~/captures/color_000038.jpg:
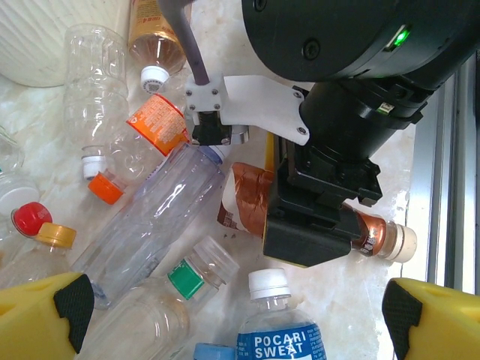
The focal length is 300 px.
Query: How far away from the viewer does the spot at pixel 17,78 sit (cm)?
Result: 36.6 centimetres
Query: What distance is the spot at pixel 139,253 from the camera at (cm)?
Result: 25.9 centimetres
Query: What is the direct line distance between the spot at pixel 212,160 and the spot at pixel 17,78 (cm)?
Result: 29.1 centimetres
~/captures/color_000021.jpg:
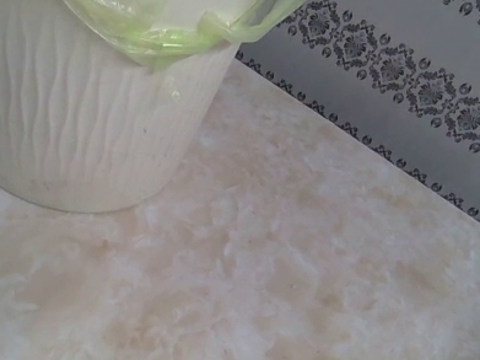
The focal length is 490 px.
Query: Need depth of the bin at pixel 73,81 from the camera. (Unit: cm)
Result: 30.7 centimetres
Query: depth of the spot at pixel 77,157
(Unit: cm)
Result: 36.2 centimetres
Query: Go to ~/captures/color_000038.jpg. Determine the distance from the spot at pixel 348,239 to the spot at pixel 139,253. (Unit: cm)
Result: 17.4 centimetres
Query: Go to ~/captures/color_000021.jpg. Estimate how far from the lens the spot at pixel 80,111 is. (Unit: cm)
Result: 32.6 centimetres
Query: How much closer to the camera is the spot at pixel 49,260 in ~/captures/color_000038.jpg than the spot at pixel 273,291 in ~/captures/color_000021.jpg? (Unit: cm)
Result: 18.4 centimetres
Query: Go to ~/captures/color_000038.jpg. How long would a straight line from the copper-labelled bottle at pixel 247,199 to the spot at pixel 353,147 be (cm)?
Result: 8.7 centimetres
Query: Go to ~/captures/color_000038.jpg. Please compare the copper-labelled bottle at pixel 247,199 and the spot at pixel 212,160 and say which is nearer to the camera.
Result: the copper-labelled bottle at pixel 247,199
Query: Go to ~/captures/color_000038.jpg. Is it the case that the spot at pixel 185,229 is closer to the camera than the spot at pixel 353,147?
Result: no
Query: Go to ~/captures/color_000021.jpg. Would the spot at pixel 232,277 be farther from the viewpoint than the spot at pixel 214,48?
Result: yes
